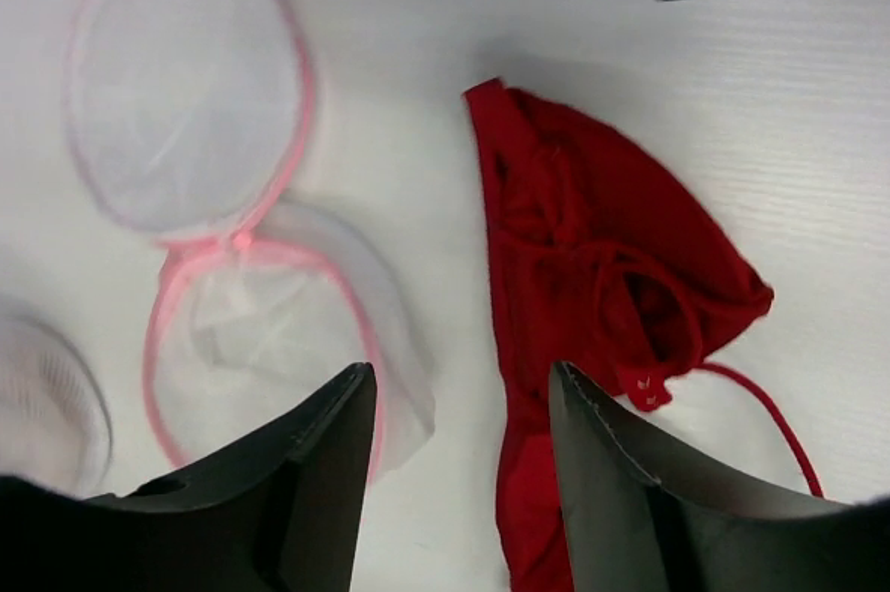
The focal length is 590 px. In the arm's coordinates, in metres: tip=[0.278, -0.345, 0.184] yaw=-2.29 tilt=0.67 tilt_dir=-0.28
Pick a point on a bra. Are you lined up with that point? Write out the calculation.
Bra: pixel (599, 263)
Where the gripper would land if it went straight down: (560, 263)
Error right in the image: about 0.019 m
Error up in the image: about 0.002 m
Image right, in the arm's axes = (cos(yaw), sin(yaw)) = (cos(-2.29), sin(-2.29)) = (-0.659, -0.752)
Image up, in the arm's axes = (-sin(yaw), cos(yaw)) = (0.752, -0.659)
Move = error right * image right + error up * image up = 0.019 * (-0.659, -0.752) + 0.002 * (0.752, -0.659) = (-0.011, -0.016) m
Target = tip + move = (0.278, -0.345) + (-0.011, -0.016) = (0.267, -0.361) m
Length of the move = sqrt((-0.011)^2 + (-0.016)^2) = 0.019 m
Lined up (within 0.02 m)? 0.019 < 0.02, so yes
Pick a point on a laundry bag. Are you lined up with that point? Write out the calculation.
Laundry bag: pixel (185, 84)
Where the gripper would land if it went straight down: (560, 263)
Error right in the image: about -0.211 m
Error up in the image: about 0.089 m
Image right, in the arm's axes = (cos(yaw), sin(yaw)) = (cos(-2.29), sin(-2.29)) = (-0.659, -0.752)
Image up, in the arm's axes = (-sin(yaw), cos(yaw)) = (0.752, -0.659)
Move = error right * image right + error up * image up = -0.211 * (-0.659, -0.752) + 0.089 * (0.752, -0.659) = (0.206, 0.100) m
Target = tip + move = (0.278, -0.345) + (0.206, 0.100) = (0.484, -0.245) m
Length of the move = sqrt(0.206^2 + 0.100^2) = 0.229 m
Lined up (within 0.02 m)? 0.229 >= 0.02, so no
